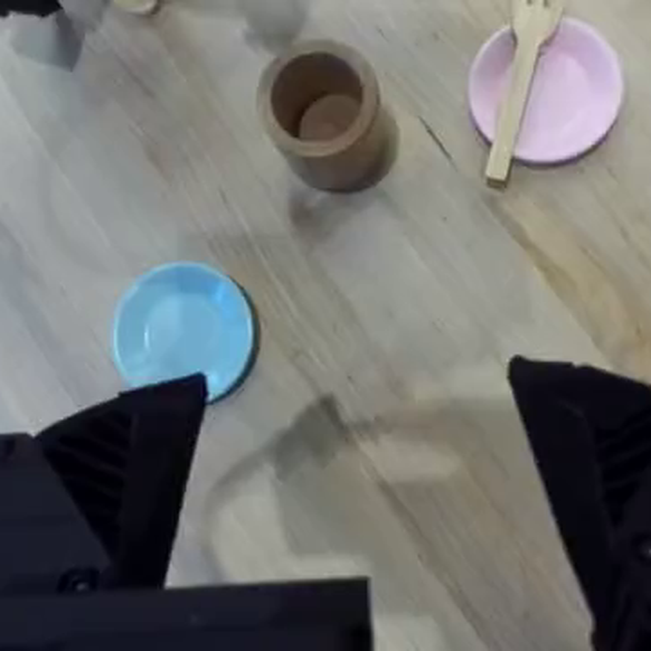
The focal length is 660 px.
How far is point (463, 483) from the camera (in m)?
0.343
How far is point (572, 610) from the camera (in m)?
0.332
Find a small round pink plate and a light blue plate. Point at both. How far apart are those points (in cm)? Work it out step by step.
Small round pink plate: at (547, 89), depth ≈ 35.1 cm
Light blue plate: at (183, 330), depth ≈ 36.5 cm
Difference across the image ≈ 23.4 cm
Depth difference = 36.5 - 35.1 = 1.4 cm
Distance = sqrt(difference across the image^2 + depth difference^2) = sqrt(23.4^2 + 1.4^2) = 23.4 cm
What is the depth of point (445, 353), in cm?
35.0
